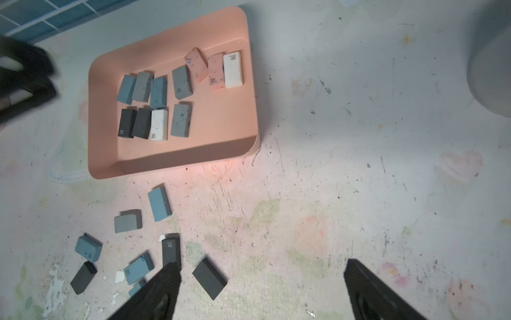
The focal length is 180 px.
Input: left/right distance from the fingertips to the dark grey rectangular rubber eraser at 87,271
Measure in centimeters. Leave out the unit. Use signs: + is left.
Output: 28.6
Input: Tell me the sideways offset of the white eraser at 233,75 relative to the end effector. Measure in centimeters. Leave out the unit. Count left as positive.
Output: 3.8
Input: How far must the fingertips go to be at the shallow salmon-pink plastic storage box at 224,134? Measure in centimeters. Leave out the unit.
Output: 20.3
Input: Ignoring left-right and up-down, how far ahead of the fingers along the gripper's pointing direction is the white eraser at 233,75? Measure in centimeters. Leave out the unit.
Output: 22.8
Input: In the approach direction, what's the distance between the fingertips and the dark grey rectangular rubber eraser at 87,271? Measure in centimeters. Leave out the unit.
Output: 13.0
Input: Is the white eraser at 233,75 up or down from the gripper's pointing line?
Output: up
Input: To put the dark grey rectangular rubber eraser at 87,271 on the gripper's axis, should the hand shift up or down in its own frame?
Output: down
